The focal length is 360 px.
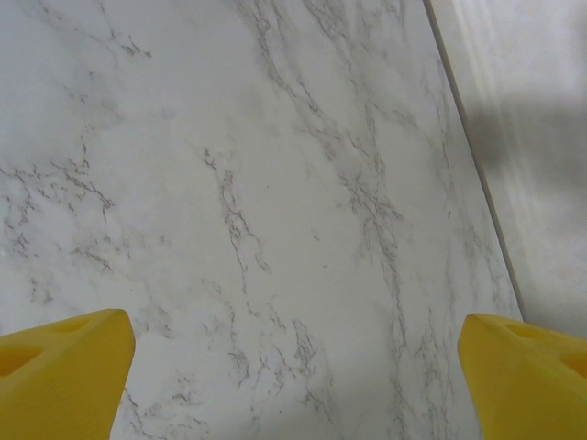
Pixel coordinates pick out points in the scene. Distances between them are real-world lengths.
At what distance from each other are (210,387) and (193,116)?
174 mm

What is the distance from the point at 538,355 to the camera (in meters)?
0.068

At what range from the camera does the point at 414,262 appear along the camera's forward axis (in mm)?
369

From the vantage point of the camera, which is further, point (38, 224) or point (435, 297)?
point (435, 297)

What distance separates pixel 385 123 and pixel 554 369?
1.024 ft

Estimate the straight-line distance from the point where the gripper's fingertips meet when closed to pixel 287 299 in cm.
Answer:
17.7

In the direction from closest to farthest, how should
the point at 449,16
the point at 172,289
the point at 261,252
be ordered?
the point at 172,289, the point at 261,252, the point at 449,16

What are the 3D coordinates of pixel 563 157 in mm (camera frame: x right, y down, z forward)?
(320, -72, 419)

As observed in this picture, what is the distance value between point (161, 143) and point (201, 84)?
0.049 meters

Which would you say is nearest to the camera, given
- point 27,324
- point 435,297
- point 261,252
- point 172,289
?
point 27,324

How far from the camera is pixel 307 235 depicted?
0.284 metres

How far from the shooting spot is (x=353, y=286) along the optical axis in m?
0.314

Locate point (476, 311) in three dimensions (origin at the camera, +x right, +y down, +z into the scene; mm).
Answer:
(231, 116, 448)

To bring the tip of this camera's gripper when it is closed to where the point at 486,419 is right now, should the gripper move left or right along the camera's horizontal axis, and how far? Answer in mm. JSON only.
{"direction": "right", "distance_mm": 44}

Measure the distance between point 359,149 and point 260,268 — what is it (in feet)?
0.476

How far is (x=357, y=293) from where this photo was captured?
31.7cm

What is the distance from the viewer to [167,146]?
0.218 m

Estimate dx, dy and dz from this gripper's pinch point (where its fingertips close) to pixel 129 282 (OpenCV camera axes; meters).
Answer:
(-0.093, 0.007, 0.107)

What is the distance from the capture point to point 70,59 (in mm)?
188

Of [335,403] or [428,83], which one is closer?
[335,403]

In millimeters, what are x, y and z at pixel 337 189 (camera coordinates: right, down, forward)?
(38, -25, 305)

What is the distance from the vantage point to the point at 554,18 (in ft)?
1.188

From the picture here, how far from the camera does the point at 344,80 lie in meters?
0.316

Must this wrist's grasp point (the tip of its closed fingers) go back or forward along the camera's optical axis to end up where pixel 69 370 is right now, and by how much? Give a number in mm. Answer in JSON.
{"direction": "back", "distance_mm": 25}

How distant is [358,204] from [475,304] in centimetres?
24.4

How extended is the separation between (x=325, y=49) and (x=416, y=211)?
0.185 m

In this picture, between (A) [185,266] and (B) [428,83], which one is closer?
(A) [185,266]
